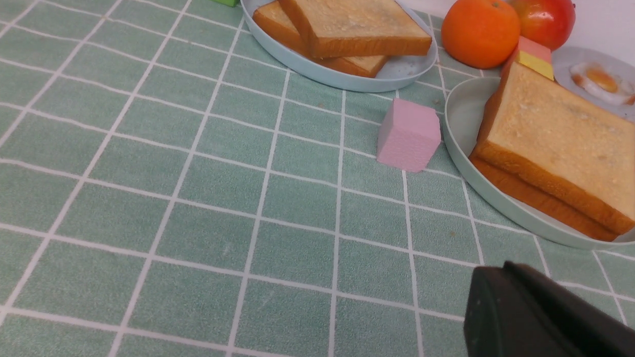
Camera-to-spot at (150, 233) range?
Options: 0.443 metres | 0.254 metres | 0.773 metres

0.254 metres

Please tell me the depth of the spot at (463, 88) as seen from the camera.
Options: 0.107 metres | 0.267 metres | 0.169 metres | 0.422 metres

0.422 metres

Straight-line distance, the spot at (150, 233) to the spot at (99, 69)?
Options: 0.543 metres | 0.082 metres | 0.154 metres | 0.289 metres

0.154 metres

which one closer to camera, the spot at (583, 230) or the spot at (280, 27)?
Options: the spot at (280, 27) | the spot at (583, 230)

the spot at (583, 230)

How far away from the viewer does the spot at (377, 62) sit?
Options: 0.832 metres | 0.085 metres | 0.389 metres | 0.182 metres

0.389 metres

